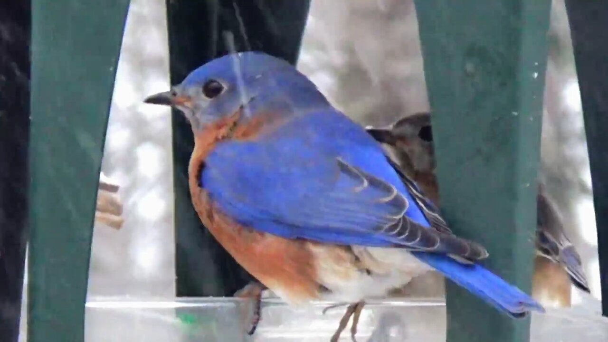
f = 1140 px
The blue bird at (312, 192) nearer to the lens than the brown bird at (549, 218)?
yes
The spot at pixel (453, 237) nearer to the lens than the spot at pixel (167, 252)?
yes
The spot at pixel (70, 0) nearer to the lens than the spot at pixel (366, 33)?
yes
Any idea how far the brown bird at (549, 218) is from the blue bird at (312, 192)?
13.7 centimetres
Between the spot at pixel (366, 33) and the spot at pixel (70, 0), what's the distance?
18.5 centimetres
